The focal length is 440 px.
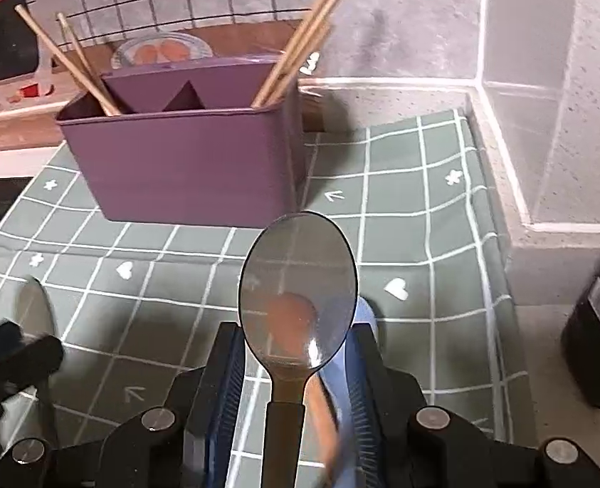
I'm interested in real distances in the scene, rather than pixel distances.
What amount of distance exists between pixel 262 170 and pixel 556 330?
223mm

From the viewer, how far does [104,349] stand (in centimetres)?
26.8

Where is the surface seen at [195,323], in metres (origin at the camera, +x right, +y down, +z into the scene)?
(-0.068, 0.052, 0.278)

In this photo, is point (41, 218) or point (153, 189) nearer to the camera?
point (153, 189)

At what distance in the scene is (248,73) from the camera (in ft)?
1.056

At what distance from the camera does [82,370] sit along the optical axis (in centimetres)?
25.7

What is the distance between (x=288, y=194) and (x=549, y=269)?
18.9 centimetres

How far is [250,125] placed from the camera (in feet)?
0.882

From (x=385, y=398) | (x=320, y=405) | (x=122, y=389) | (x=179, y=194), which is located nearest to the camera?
(x=385, y=398)

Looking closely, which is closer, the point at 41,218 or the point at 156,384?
the point at 156,384

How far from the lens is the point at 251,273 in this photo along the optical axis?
122 millimetres

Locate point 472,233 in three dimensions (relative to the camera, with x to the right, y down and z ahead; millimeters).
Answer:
(114, -6, 275)

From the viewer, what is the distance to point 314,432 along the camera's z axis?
0.217 m

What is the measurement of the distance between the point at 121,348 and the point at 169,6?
0.311 m

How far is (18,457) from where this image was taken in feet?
0.203

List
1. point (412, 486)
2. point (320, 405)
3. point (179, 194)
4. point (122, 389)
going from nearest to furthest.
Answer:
point (412, 486) < point (320, 405) < point (122, 389) < point (179, 194)

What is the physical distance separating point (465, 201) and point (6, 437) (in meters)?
0.355

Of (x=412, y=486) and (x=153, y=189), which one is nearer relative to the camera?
(x=412, y=486)

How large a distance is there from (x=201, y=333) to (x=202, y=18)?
11.33 inches

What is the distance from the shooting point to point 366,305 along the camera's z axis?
0.263 m

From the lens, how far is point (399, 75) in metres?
0.382

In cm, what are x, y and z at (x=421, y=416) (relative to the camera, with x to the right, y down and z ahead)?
(2.4, 3.4, 7.9)

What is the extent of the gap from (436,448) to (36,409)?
0.870 ft
